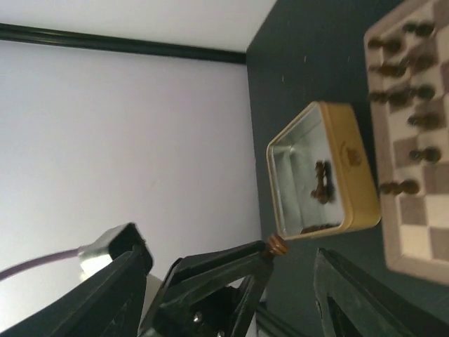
**Which side of the fingers is the board seen at (415, 219) on, and how far over in cm?**
Close to 19.3 centimetres to the right.

**how much further does the gripper need to advance to be level with the board seen at (415, 219)
[cm]**
It's 16.0 centimetres.

